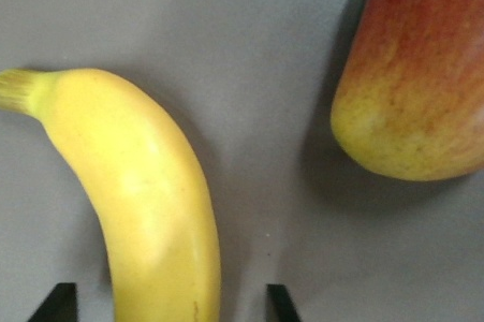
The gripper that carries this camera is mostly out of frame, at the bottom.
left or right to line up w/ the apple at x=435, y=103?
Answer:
Right.
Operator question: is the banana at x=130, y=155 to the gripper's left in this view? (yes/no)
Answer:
Yes.
